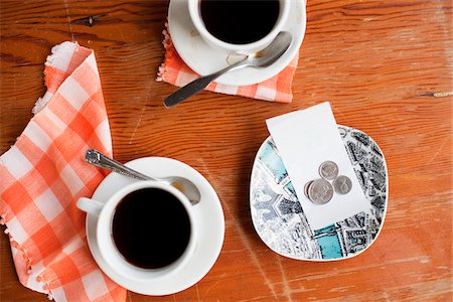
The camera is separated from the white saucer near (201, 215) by 895 mm.
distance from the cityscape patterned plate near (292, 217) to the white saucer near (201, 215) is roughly 97 mm
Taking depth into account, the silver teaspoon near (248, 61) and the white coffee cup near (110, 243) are 214 mm apart.
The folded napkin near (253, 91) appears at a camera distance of 923 mm.
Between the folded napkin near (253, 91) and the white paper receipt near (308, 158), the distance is 88 mm.
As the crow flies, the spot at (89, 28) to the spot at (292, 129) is 227 mm.
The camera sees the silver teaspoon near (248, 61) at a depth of 887 mm.
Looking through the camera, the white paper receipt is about 935 mm away.
